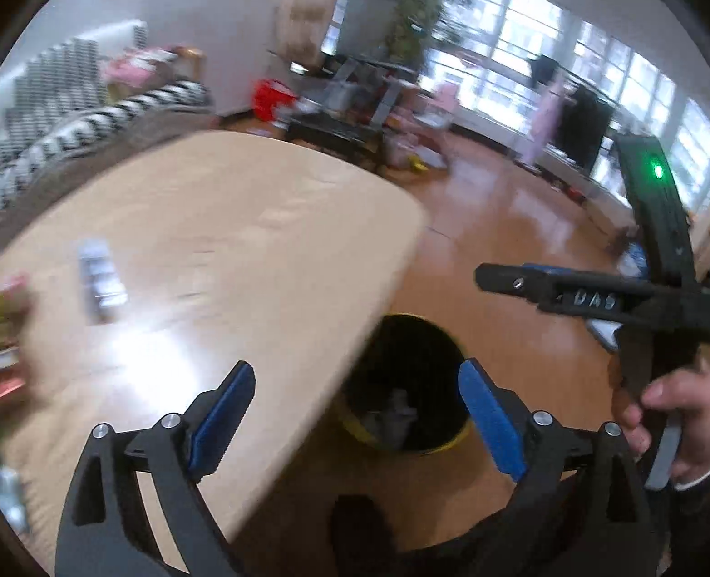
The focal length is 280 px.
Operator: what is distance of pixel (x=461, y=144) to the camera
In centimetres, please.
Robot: Maybe 239.6cm.
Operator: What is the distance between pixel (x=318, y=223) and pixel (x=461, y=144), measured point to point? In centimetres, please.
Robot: Estimated: 274.2cm.
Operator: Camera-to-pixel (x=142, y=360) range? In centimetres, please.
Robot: Its depth is about 16.0cm.
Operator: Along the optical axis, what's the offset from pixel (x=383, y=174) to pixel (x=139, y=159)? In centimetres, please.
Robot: -108.4cm.
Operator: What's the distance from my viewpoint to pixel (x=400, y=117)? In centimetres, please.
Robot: Roughly 132.6cm.
